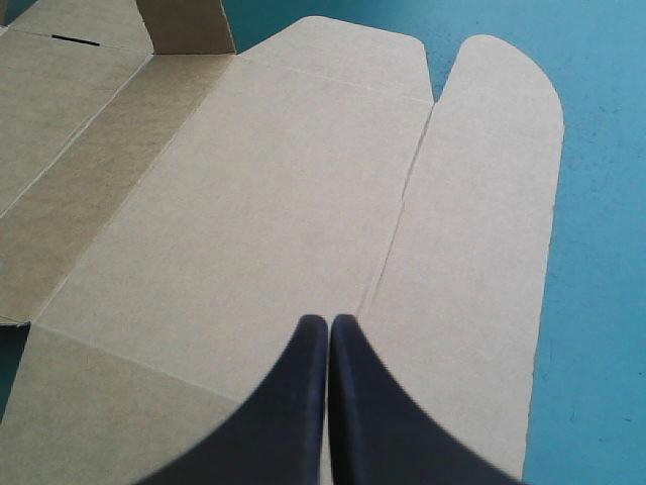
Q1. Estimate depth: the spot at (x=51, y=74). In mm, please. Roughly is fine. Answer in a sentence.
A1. The spot at (x=51, y=74) sits 465 mm from the camera.

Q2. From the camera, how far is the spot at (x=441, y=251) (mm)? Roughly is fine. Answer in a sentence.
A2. The z-distance from the camera to the spot at (x=441, y=251) is 328 mm.

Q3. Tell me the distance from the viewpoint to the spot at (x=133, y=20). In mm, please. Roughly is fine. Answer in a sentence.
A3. The distance between the lens and the spot at (x=133, y=20) is 514 mm.

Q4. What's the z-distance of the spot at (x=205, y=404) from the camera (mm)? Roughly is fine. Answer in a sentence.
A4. The depth of the spot at (x=205, y=404) is 272 mm.

